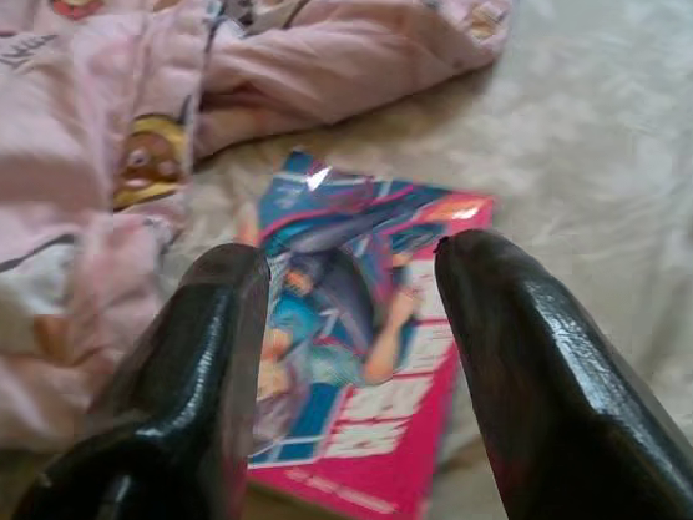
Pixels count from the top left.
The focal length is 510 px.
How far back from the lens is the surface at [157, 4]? 0.526 m
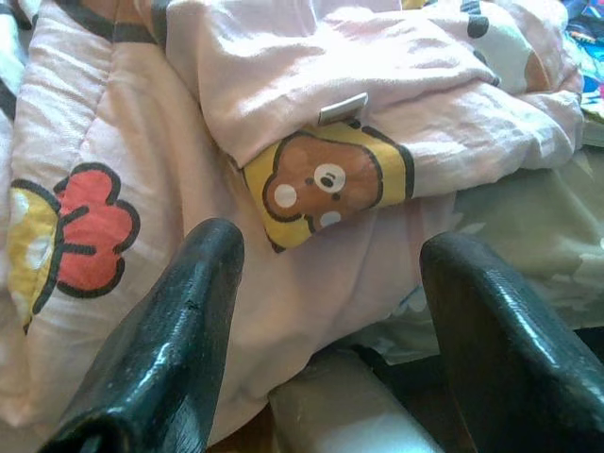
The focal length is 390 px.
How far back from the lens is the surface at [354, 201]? 0.163 m
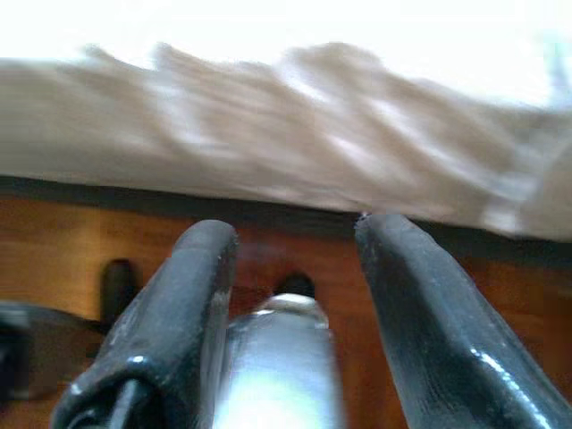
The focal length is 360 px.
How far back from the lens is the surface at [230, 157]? 0.321 m
